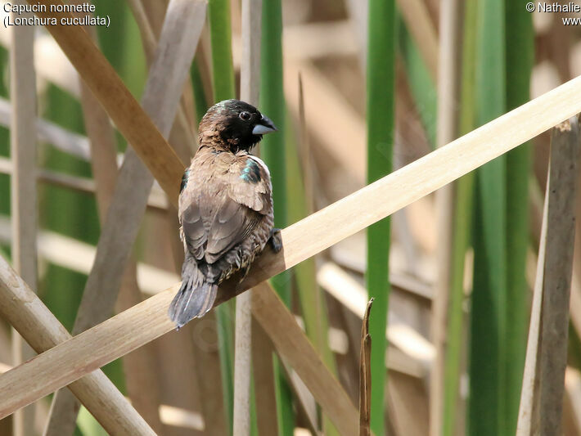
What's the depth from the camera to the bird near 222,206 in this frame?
16 inches.
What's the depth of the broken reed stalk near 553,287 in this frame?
15 inches.
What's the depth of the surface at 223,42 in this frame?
16 inches.
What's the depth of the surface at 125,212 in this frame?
16 inches.
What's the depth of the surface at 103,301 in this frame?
17 inches.
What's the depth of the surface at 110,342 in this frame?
14 inches.
